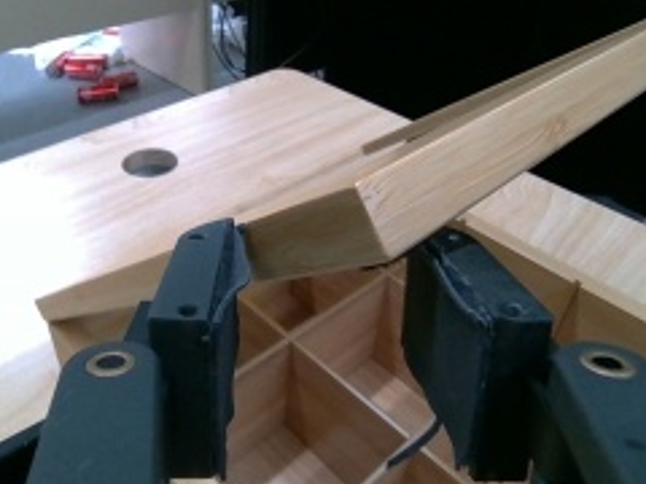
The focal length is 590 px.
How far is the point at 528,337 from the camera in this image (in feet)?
0.241

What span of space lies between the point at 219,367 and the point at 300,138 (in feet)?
1.654

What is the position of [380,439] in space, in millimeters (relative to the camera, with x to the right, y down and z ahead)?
(23, 82, 245)

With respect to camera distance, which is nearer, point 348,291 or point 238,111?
point 348,291

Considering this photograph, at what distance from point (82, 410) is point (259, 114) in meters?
0.563

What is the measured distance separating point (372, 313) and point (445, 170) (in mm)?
225

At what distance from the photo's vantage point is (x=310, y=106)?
62.3cm

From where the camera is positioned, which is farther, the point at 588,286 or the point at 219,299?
the point at 588,286

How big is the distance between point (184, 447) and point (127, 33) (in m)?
2.549

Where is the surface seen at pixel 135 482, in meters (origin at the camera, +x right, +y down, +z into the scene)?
(-0.017, 0.021, 0.050)

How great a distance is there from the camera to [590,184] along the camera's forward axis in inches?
49.59

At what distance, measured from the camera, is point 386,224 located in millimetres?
84

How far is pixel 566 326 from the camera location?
325 millimetres

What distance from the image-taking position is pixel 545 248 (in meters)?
0.459

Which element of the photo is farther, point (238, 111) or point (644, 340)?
point (238, 111)

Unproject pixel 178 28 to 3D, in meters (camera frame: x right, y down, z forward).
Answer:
(-0.527, -0.779, 2.077)

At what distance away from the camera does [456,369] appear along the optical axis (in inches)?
3.20

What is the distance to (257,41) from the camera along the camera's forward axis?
1619 mm

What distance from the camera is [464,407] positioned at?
7.9 centimetres

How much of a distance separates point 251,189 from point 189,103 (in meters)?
0.178

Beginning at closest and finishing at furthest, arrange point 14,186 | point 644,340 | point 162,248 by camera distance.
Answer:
point 644,340
point 162,248
point 14,186

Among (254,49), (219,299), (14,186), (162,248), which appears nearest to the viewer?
(219,299)

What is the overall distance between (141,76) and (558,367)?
2.411m
